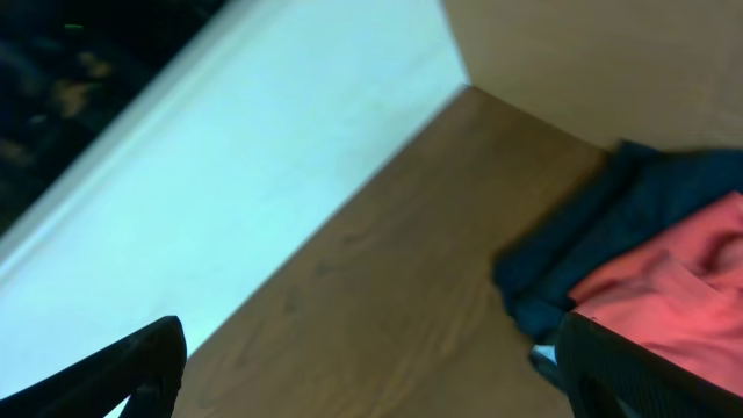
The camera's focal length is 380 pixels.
In this image, the coral-red garment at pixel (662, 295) sits on the gripper's right.
The fingertips would come level with the coral-red garment after a forward move of 20.8 cm.
